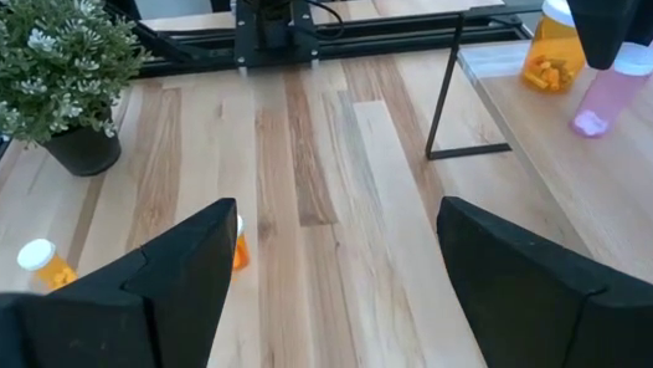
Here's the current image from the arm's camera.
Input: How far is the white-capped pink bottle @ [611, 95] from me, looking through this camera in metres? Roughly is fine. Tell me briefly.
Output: The white-capped pink bottle @ [611, 95] appears at a camera distance of 0.25 m.
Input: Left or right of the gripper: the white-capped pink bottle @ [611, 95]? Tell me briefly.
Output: Measured against the claw, the white-capped pink bottle @ [611, 95] lies right.
